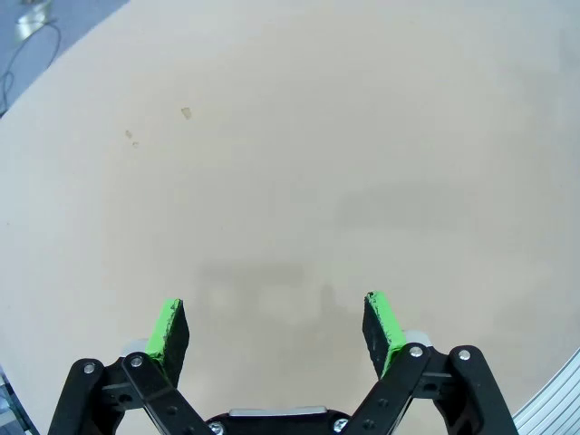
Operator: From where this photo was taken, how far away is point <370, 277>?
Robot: Depth: 24.5 centimetres.
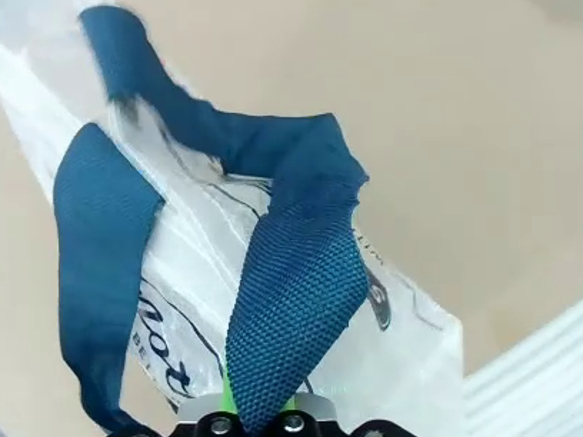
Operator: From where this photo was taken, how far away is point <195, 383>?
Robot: Depth: 15.5 centimetres.
